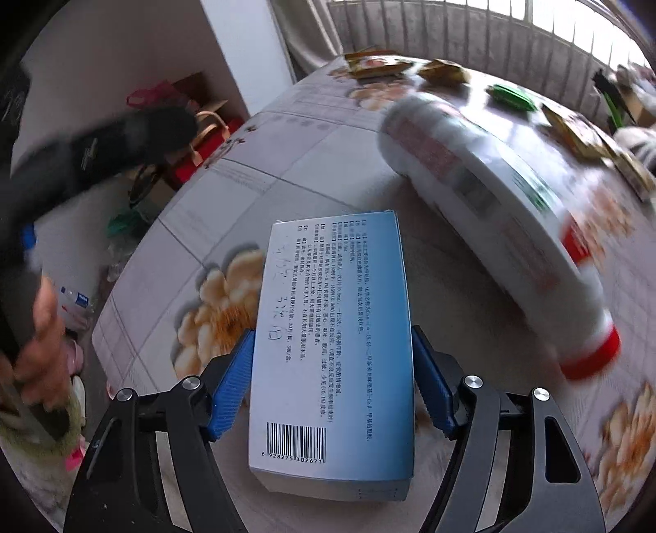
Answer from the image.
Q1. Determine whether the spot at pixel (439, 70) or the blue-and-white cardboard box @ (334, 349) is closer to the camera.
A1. Looks like the blue-and-white cardboard box @ (334, 349).

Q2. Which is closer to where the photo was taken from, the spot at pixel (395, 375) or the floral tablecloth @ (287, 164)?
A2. The spot at pixel (395, 375).

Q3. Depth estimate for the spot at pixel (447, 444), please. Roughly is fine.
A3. It's roughly 9 cm from the lens.

